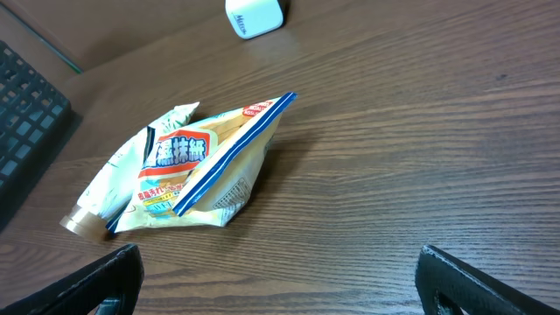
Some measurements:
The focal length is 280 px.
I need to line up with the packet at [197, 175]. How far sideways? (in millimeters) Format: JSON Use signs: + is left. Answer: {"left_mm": 64}
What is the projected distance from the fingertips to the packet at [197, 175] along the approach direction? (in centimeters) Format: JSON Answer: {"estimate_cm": 12.4}
